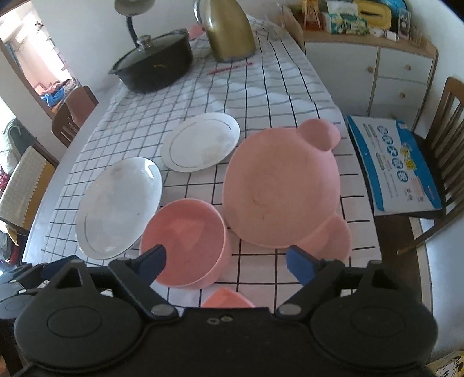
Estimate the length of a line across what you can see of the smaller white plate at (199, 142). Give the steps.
Real size ≈ 15.8 cm
Opposite edges: (161, 159), (238, 126)
Size in the image = √((238 - 161)² + (159 - 126)²) = 84 px
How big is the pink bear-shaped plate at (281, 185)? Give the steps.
Real size ≈ 16.0 cm
Opposite edges: (223, 183), (340, 183)
Size in the image = 340 - 223 = 117 px
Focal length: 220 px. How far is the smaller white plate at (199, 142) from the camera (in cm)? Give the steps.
Distance = focal length · real size / size in the image = 220 · 15.8 / 84 = 41.4 cm
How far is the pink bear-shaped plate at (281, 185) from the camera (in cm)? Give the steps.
Distance = focal length · real size / size in the image = 220 · 16.0 / 117 = 30.1 cm
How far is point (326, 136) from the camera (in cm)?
30.7
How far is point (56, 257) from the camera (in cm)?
35.8
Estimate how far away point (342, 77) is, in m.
0.63
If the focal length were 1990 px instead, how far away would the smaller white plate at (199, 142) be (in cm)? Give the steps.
Distance = focal length · real size / size in the image = 1990 · 15.8 / 84 = 374.3 cm
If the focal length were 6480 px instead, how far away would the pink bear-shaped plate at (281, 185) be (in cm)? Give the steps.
Distance = focal length · real size / size in the image = 6480 · 16.0 / 117 = 886.2 cm
